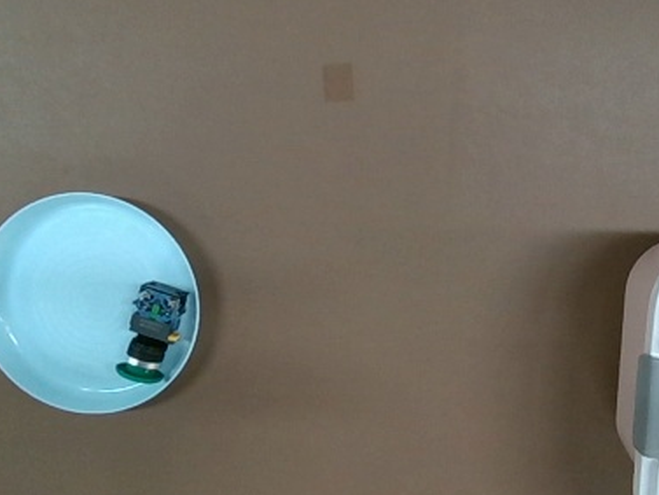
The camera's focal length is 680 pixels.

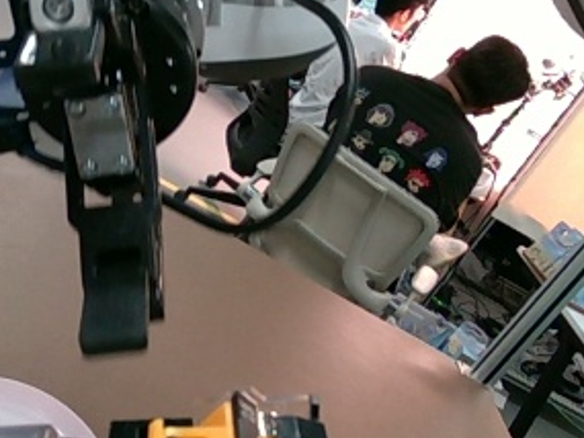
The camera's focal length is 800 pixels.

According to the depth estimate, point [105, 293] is 30.8cm from the camera.
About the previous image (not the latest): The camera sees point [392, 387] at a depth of 57.6cm.
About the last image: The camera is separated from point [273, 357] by 116.2cm.
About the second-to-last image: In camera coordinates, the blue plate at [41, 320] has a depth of 60.1cm.
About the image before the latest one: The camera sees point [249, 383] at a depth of 59.0cm.
